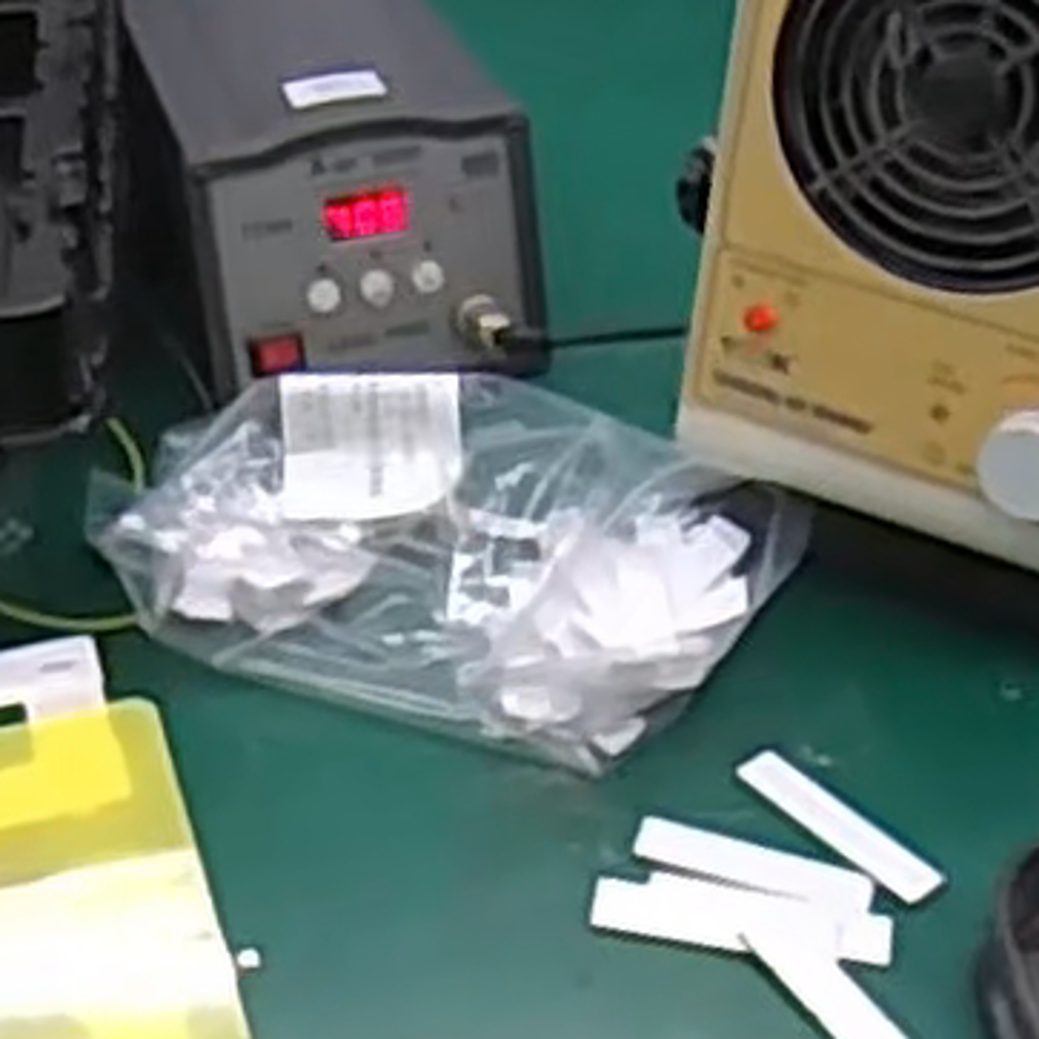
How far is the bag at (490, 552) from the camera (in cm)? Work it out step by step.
Edge pixels: (95, 476), (727, 654)
Real size ≈ 21.2 cm
Apparent size = √((727 − 95)² + (654 − 476)²) = 657 px
Focal length ≈ 1970 px
Depth = focal length × real size ÷ apparent size = 1970 × 21.2 ÷ 657 = 63.6 cm
